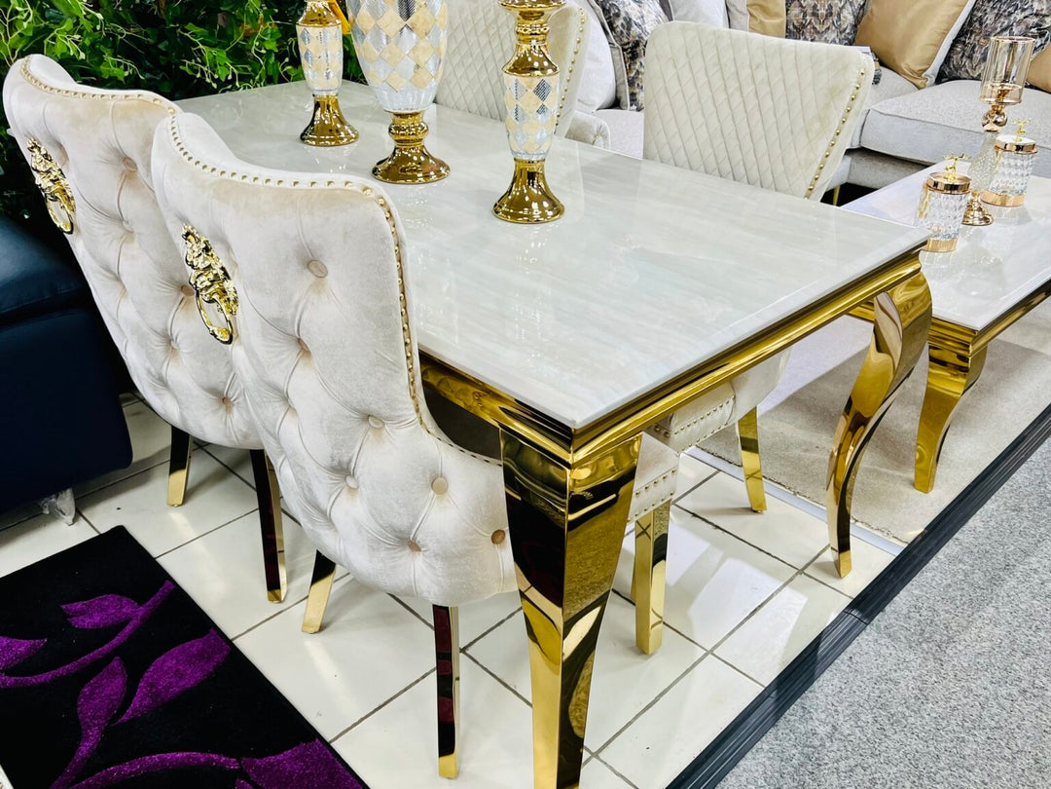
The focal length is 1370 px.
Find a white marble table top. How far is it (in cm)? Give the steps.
Location: (580, 266)
Endpoints: (186, 108), (906, 250)
Size in pixels = sqrt((906 - 186)^2 + (250 - 108)^2) = 734 px
True size: about 111.6 cm
Distance from the camera = focal length * true size / size in pixels = 1370 * 111.6 / 734 = 208.3 cm
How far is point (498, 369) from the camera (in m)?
1.82
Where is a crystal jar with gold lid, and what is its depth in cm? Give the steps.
Location: (944, 206)
Endpoints: (936, 251), (953, 157)
Size in pixels = sqrt((953 - 936)^2 + (251 - 157)^2) = 96 px
True size: about 20.7 cm
Distance from the camera = focal length * true size / size in pixels = 1370 * 20.7 / 96 = 295.4 cm
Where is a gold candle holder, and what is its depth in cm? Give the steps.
Location: (996, 118)
Endpoints: (972, 223), (1014, 36)
Size in pixels = sqrt((1014 - 972)^2 + (223 - 36)^2) = 192 px
True size: about 43.3 cm
Distance from the camera = focal length * true size / size in pixels = 1370 * 43.3 / 192 = 309.0 cm
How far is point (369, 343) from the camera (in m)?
1.80
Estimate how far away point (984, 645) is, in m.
2.42
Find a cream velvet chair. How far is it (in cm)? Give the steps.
Location: (352, 383)
Endpoints: (189, 115), (452, 772)
Size in pixels = sqrt((452 - 189)^2 + (772 - 115)^2) = 708 px
True size: about 97.1 cm
Distance from the camera = focal length * true size / size in pixels = 1370 * 97.1 / 708 = 187.9 cm
